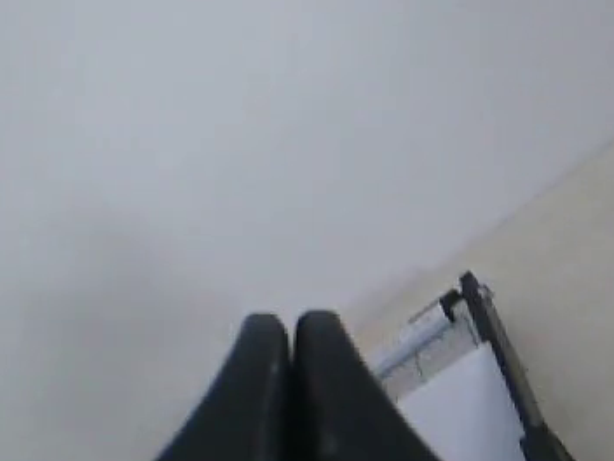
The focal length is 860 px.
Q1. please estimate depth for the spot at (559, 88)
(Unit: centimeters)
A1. About 65.7 cm

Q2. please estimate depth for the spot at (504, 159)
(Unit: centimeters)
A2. About 68.1 cm

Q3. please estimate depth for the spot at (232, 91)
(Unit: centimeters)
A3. About 65.4 cm

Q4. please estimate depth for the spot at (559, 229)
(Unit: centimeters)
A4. About 64.5 cm

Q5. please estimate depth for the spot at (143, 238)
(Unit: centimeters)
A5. About 70.7 cm

